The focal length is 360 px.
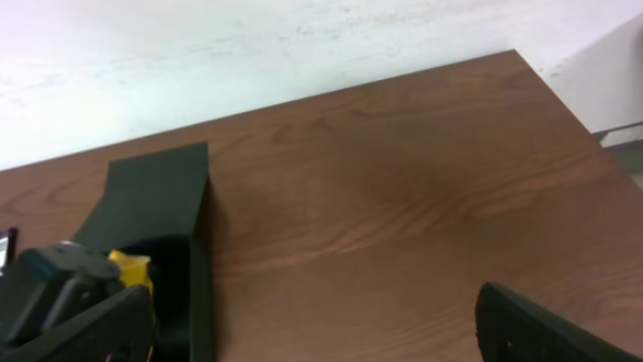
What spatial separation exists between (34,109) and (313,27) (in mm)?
546

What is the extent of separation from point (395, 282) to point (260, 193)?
0.890ft

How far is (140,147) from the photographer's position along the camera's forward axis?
0.714 meters

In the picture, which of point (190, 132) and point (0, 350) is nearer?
point (0, 350)

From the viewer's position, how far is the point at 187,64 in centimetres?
64.8

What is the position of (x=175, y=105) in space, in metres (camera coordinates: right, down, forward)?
(-0.296, -0.152, 0.708)

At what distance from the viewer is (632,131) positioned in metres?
1.217

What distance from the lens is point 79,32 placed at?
1.859ft

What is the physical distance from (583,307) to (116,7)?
0.818 meters

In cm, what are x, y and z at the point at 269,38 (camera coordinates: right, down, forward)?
(-9.5, -26.0, 64.6)

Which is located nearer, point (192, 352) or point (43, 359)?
point (43, 359)

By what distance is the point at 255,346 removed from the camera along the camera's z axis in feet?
1.623

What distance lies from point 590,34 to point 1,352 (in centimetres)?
109.7

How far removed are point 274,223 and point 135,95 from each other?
0.374 m

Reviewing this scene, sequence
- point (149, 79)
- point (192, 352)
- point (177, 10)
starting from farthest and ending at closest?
point (149, 79)
point (177, 10)
point (192, 352)

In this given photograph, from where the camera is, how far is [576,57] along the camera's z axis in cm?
86.0

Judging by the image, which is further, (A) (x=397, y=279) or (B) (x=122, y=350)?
(A) (x=397, y=279)

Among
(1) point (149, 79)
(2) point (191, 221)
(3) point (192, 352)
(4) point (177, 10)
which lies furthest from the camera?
(1) point (149, 79)

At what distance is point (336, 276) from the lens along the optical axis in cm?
54.0

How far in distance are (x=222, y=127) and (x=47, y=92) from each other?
1.040 ft

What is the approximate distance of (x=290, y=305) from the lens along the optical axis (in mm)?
522

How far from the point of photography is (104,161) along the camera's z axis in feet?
2.293

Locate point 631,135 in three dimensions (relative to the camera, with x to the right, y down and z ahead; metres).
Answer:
(1.054, -0.155, 1.237)
